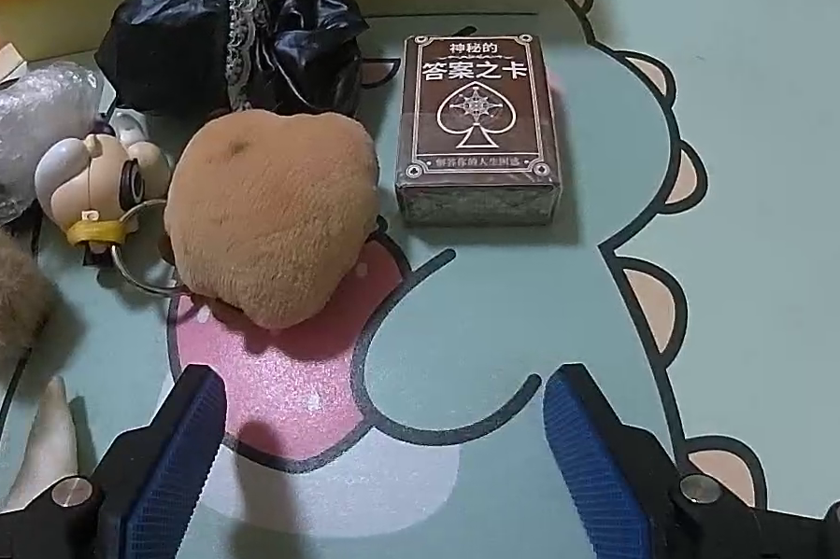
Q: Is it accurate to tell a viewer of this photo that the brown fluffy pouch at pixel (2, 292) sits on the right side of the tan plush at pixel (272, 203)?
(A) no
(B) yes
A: A
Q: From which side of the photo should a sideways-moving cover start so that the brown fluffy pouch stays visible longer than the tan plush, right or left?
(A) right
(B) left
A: A
